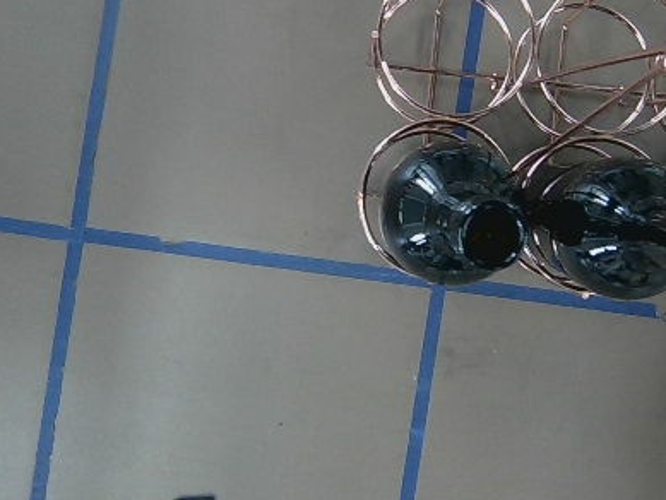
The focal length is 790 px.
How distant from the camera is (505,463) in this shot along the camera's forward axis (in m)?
0.543

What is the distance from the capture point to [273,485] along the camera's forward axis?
1.798 ft

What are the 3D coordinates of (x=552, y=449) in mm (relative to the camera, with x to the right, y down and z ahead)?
(151, 138, 542)

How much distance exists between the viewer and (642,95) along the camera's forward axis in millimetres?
520

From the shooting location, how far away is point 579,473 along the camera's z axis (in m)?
0.542

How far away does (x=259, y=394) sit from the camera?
1.788 feet

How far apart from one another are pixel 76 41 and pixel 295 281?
0.707 ft

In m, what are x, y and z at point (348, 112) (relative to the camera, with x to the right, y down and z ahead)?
(0.010, -0.093, 0.533)

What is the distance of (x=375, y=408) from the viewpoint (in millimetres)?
543

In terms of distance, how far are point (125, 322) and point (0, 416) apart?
102 millimetres

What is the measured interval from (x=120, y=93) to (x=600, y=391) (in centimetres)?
38.3

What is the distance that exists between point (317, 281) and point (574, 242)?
0.687ft

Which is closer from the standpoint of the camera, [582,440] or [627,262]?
[627,262]

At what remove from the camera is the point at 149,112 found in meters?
0.536

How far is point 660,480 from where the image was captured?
541mm

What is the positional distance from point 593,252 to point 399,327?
7.71 inches

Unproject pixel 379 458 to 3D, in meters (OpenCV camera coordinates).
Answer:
(0.032, 0.141, 0.545)

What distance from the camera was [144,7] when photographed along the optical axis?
0.532 metres

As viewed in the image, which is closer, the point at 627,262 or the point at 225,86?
the point at 627,262

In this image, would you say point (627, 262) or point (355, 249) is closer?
point (627, 262)

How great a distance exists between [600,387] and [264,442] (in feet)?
0.763
